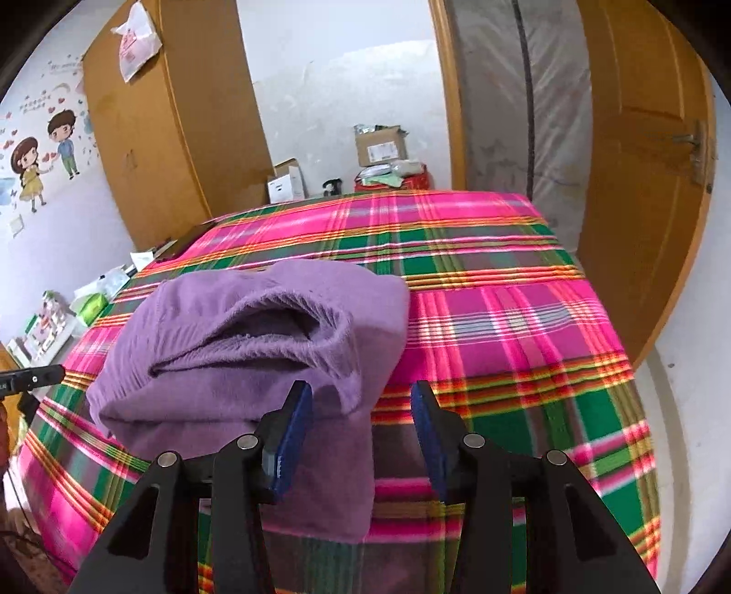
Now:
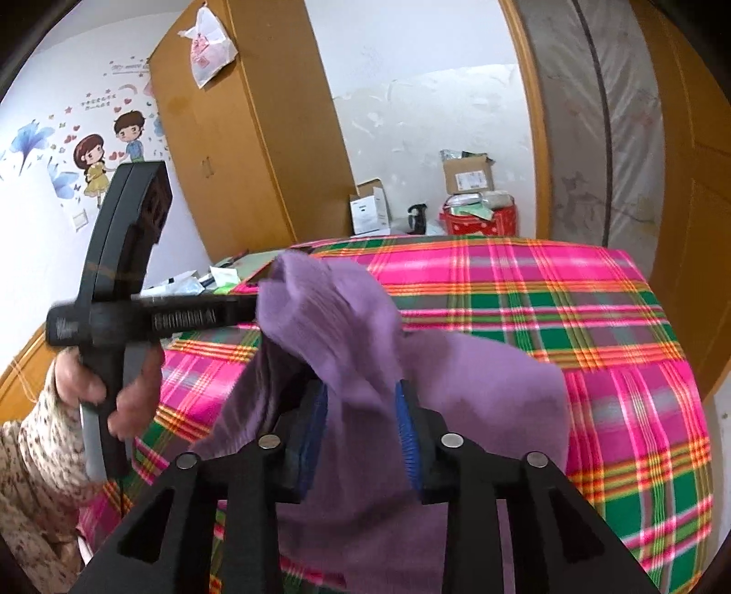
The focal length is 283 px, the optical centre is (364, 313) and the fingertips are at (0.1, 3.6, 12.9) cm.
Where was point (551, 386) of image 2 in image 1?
[385, 298]
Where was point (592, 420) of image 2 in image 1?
[453, 334]
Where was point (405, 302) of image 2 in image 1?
[280, 252]
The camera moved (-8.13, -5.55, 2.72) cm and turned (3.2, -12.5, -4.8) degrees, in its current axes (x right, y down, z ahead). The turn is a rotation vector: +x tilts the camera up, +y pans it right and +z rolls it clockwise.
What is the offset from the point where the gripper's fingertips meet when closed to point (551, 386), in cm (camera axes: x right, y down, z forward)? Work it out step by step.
Match in image 1: (385, 298)
Lens distortion: too large to triangulate
Estimated depth ≈ 17.0 cm
Right of the camera ≈ 13.8 cm
Down from the camera ≈ 5.4 cm
Offset = (right, down, depth) − fingertips = (13.8, 5.4, 17.0) − (0.1, 3.6, 12.9) = (13.7, 1.8, 4.1) cm
Would the fingertips close on that exact spot? no
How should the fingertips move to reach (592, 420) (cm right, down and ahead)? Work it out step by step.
Match in image 1: (453, 334)
Lens distortion: too large to triangulate
Estimated depth ≈ 16.9 cm
Right of the camera ≈ 19.6 cm
Down from the camera ≈ 9.2 cm
Offset = (right, down, depth) − fingertips = (19.6, 9.2, 16.9) − (0.1, 3.6, 12.9) = (19.5, 5.6, 4.0) cm
Would the fingertips close on that exact spot? no
